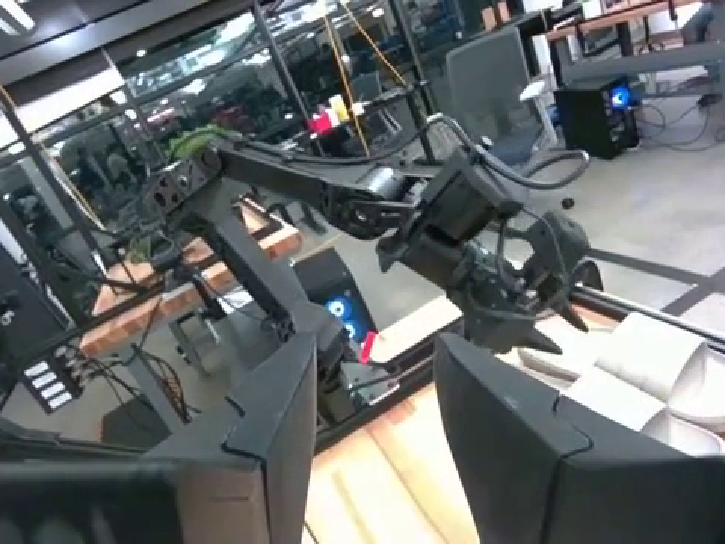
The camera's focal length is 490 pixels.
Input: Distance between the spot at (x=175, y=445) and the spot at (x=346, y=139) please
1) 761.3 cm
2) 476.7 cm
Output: 2)
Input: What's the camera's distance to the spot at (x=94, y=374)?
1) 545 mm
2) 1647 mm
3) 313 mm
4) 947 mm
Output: 2)
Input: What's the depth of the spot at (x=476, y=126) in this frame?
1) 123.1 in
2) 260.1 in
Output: 1)
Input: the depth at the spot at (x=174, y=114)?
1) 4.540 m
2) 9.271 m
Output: 1)
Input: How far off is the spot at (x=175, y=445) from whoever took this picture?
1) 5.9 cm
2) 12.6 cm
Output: 1)
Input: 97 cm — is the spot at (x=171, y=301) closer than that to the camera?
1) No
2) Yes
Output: 1)
